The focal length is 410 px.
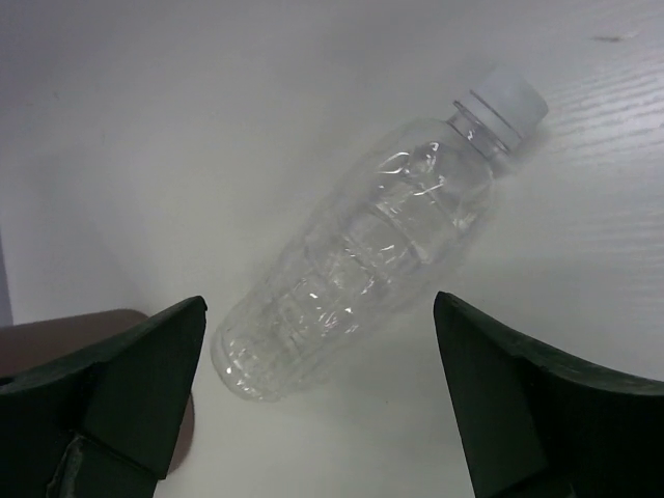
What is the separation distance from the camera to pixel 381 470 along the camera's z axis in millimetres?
251

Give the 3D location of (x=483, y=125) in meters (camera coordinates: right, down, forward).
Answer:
(0.060, -0.051, 0.164)

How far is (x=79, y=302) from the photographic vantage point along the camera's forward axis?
1.402 feet

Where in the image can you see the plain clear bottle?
(353, 270)

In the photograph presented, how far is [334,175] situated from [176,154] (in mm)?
151

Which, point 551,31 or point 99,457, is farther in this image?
point 551,31

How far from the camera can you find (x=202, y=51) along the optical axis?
1.006ft

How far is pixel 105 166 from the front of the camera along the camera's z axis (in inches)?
15.14

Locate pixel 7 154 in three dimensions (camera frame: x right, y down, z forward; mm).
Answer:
(-396, -119, 492)

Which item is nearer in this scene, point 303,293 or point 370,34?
point 303,293

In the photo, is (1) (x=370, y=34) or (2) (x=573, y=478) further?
(1) (x=370, y=34)

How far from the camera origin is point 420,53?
0.220 metres

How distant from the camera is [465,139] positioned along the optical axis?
0.563ft

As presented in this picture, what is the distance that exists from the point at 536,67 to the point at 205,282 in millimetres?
260

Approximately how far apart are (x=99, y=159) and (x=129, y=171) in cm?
5.0

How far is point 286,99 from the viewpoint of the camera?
26.9cm

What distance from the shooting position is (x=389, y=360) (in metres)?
0.243

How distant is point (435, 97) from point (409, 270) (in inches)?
3.67
